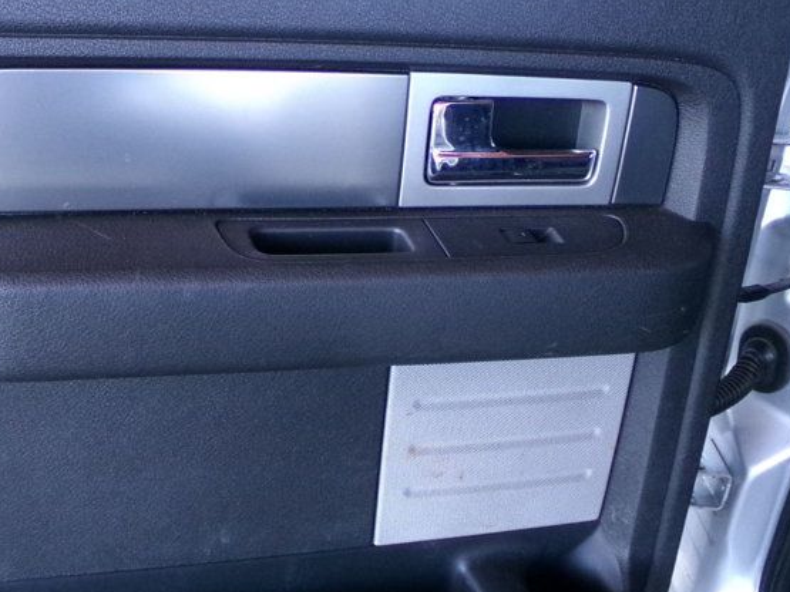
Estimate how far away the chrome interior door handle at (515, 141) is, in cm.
78.9
